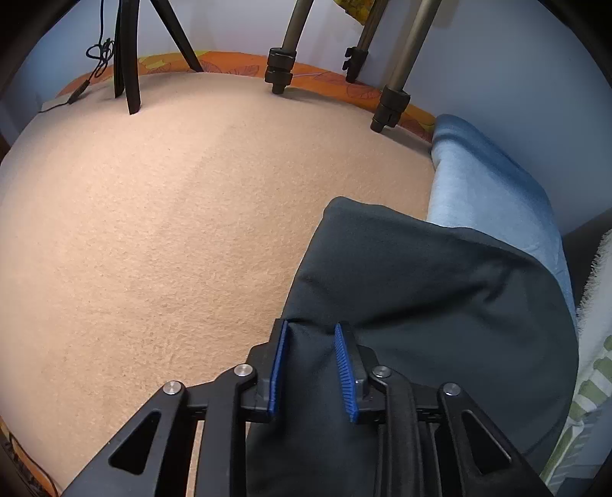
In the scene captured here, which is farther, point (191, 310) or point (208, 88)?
point (208, 88)

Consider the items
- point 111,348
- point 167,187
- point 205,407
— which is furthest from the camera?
point 167,187

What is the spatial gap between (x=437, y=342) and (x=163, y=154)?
25.5cm

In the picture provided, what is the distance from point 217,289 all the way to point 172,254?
0.122 ft

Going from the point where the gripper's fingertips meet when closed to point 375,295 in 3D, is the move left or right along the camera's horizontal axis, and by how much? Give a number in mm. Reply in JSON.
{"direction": "right", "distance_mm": 38}

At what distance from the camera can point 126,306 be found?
11.4cm

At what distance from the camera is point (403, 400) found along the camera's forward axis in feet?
0.199

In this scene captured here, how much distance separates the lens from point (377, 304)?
12.6 centimetres

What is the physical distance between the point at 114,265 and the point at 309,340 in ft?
0.445

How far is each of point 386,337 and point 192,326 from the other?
113 mm

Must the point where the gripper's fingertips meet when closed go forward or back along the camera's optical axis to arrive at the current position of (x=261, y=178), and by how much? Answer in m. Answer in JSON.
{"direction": "forward", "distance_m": 0.033}

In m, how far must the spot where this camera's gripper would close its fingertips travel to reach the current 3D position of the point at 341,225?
0.061

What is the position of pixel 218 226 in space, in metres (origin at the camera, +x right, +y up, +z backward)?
(-0.056, 0.024, -0.144)

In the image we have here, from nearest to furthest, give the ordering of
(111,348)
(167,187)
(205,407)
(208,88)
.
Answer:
(205,407), (111,348), (167,187), (208,88)

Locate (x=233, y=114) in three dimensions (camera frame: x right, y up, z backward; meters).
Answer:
(-0.072, 0.149, -0.193)

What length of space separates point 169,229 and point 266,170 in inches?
3.27

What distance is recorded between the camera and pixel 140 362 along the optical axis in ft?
0.348

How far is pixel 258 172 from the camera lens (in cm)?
16.4

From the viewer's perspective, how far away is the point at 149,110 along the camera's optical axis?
0.181m

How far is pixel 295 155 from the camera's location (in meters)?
0.177

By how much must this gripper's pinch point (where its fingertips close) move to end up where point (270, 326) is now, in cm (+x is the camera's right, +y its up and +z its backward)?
(-2.2, -0.2, -0.8)

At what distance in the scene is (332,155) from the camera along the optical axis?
7.23 inches

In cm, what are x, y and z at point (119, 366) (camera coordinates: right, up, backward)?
(-11.5, -6.4, -10.0)

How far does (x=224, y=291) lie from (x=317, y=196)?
92 mm

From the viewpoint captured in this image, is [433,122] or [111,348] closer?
[111,348]

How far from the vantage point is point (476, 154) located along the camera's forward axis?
0.623 feet

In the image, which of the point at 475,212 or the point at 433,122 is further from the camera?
the point at 433,122
